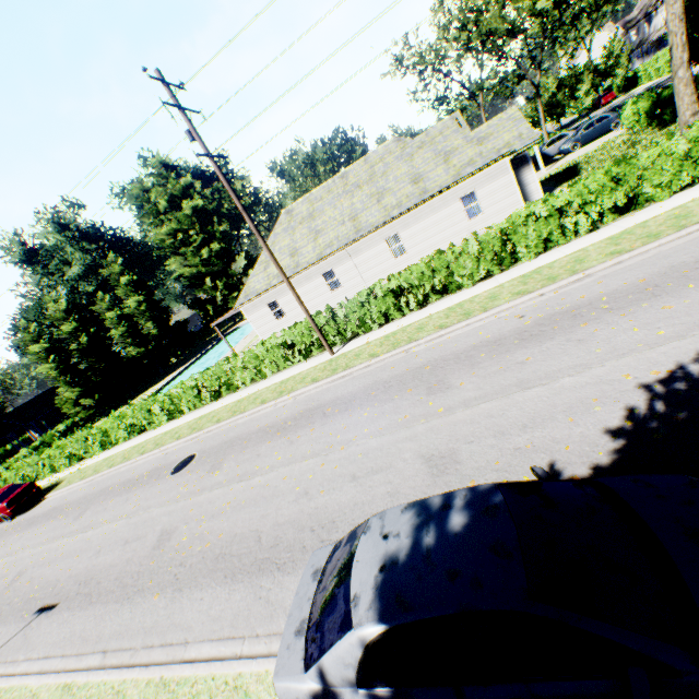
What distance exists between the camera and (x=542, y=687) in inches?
102

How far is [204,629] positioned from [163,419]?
54.0 ft

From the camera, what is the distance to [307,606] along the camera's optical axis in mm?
4047

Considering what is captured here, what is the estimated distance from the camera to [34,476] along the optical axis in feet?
85.0

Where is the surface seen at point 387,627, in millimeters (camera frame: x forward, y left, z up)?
(3010, -324, -2394)

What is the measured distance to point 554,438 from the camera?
5.83 m

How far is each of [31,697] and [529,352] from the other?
1249 cm

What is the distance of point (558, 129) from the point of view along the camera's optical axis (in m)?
57.0

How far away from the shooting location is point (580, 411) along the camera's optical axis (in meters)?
6.04

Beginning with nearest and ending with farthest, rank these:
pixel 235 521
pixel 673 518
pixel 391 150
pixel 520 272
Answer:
pixel 673 518
pixel 235 521
pixel 520 272
pixel 391 150

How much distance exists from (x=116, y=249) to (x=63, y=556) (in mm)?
57204

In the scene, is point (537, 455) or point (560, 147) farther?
point (560, 147)

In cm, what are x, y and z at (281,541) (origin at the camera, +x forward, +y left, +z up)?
(711, 139, -390)

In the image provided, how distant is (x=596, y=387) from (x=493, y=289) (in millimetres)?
6800

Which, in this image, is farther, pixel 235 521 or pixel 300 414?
pixel 300 414

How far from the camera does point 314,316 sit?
16703 mm

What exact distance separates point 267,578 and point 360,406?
4.94 metres

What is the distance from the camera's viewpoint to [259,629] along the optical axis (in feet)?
18.4

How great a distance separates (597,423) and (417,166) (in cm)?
2106

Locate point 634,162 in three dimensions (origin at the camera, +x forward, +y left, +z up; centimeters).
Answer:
(1129, -919, 605)

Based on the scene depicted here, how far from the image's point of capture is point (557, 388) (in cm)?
679

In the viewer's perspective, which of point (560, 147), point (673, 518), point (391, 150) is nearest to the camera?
point (673, 518)
